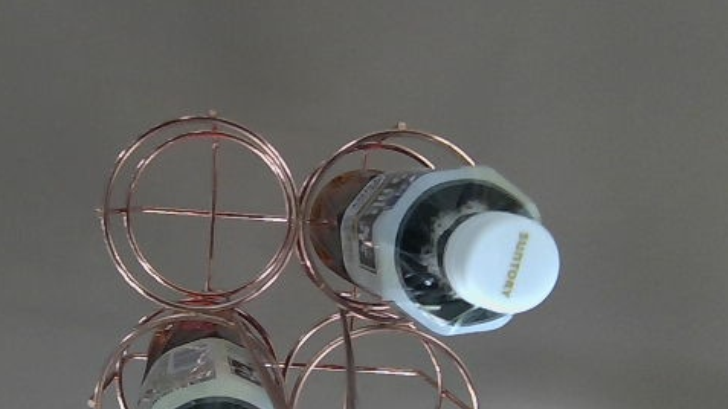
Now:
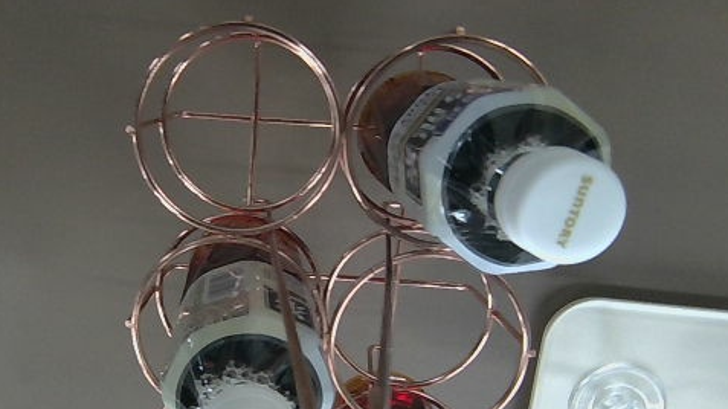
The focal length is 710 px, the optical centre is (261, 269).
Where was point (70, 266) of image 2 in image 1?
out of view
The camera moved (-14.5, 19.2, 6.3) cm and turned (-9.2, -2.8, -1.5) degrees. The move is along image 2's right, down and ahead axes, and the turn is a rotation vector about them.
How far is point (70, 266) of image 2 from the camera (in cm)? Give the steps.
Match in image 1: out of view, so can't triangulate
Estimated depth ≈ 53.6 cm
